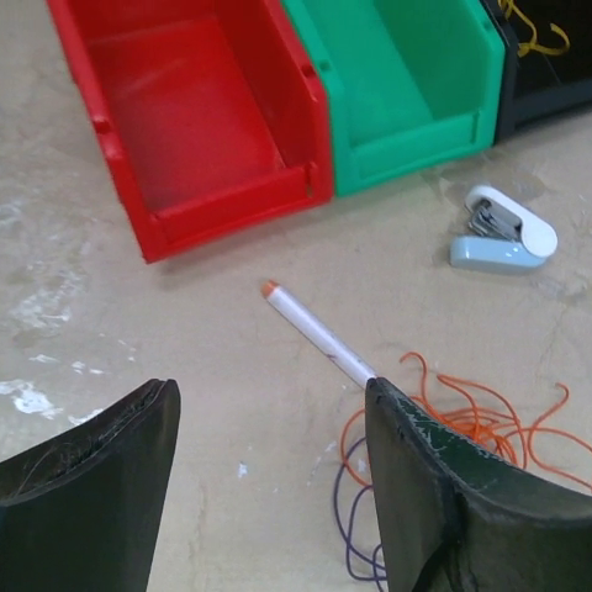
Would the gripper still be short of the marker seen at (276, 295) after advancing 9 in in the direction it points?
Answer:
no
